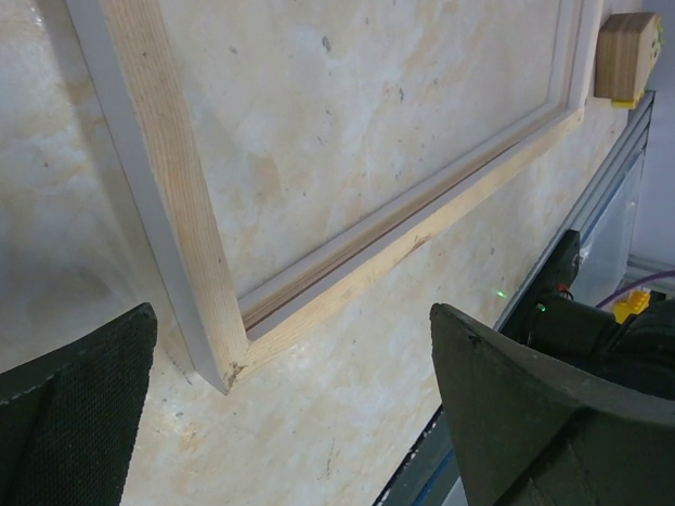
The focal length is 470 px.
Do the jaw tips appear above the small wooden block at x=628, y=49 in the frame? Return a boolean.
False.

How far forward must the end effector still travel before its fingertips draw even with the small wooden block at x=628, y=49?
279 millimeters.

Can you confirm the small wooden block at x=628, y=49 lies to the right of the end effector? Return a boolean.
True

